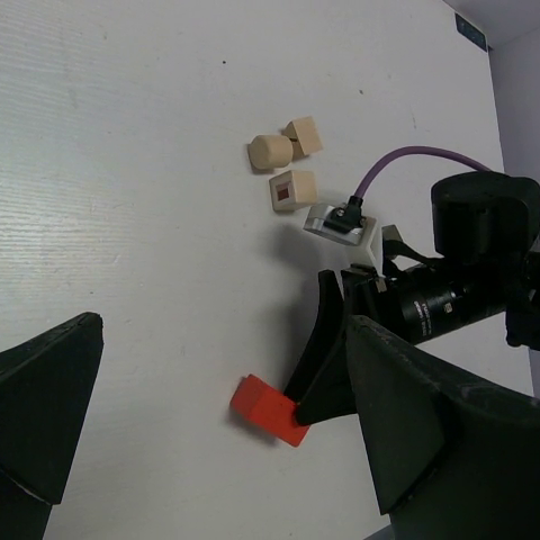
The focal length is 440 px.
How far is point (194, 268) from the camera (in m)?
0.35
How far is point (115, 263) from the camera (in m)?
0.31
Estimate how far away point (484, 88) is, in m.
0.74
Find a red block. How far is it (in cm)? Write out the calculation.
Pixel: (258, 402)
Endpoints: (237, 389), (305, 433)
Size in the image = √((305 − 237)² + (433 − 389)²) = 81 px
Physical size ≈ 6.6 cm
Distance = focal length × physical size / size in the image = 440 × 6.6 / 81 = 35.9 cm
